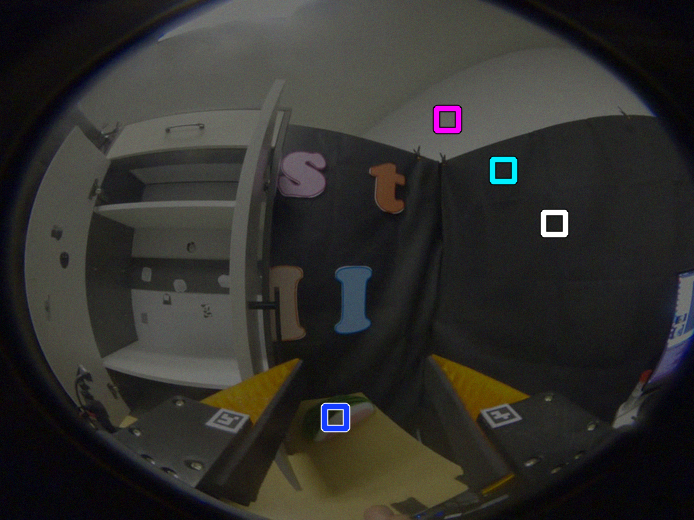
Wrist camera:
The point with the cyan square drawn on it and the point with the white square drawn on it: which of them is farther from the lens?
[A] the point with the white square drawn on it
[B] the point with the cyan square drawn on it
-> [B]
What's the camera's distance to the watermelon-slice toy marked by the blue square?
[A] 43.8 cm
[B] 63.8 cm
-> [B]
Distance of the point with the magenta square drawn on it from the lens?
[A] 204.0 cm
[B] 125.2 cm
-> [B]
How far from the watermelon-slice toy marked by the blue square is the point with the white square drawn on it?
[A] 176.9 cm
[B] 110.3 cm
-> [B]
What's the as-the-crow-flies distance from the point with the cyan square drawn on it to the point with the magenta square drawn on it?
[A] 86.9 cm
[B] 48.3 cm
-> [A]
